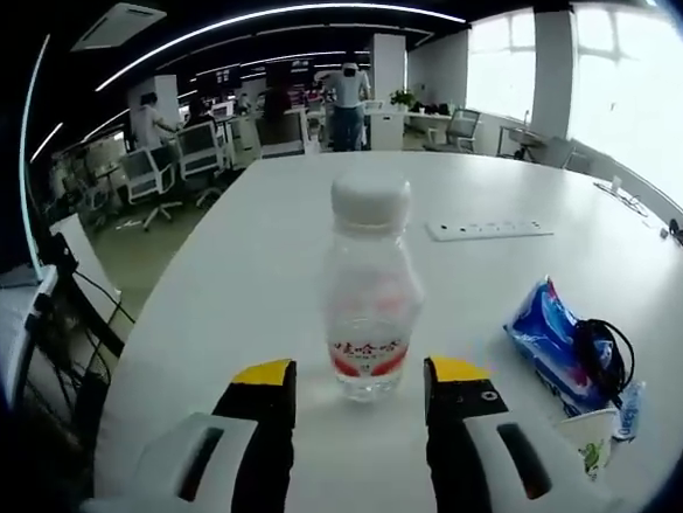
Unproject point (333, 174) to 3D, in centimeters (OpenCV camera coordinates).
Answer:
(-2.4, -22.0, 64.1)

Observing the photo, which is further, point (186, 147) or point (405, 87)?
point (405, 87)

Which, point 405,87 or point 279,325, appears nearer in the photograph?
point 279,325

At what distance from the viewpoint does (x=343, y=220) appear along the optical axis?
0.10 m

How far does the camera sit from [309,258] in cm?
34.5

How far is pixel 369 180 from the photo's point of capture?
95 millimetres

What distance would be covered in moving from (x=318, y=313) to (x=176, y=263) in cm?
27.7

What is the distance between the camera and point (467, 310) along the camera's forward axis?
25.1 cm

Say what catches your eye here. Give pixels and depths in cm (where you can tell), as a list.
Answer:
- tipped paper cup (587, 436)
- blue wipes packet (549, 342): 16.6 cm
- clear plastic water bottle (368, 290)
- white table (272, 255): 35.8 cm
- black cable coil (599, 351)
- white power strip (489, 228): 38.9 cm

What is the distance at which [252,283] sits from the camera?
0.31 m

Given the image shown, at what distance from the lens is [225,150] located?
232.6 cm

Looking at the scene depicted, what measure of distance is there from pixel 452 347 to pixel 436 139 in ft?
10.78

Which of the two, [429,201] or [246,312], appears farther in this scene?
[429,201]

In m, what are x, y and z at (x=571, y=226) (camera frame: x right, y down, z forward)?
(0.546, -0.072, 0.394)

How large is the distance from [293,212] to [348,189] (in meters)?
0.40

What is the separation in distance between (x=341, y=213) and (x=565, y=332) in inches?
10.28

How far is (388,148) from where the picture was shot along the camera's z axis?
2785 mm

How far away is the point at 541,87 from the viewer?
1625 millimetres
